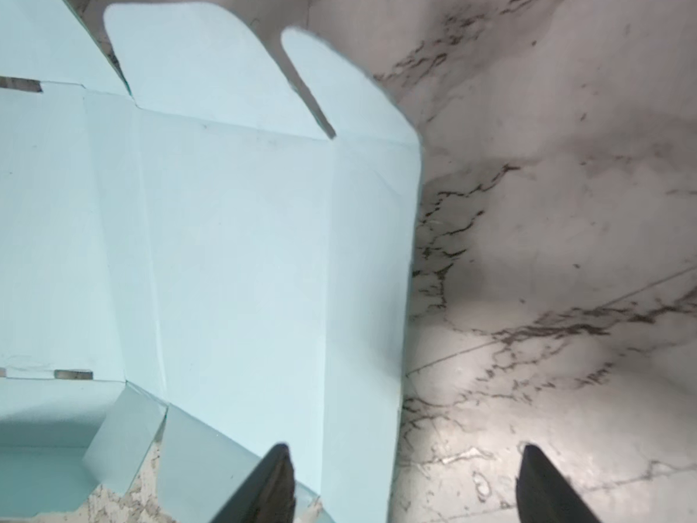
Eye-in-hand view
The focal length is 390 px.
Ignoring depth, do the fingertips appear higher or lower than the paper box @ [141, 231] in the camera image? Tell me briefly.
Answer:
The fingertips are lower in the camera image.
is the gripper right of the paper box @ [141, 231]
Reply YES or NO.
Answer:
YES
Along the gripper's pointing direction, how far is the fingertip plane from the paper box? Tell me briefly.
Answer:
Roughly 0.100 m.
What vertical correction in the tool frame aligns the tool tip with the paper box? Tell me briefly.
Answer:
Offset is 0.013 m up.
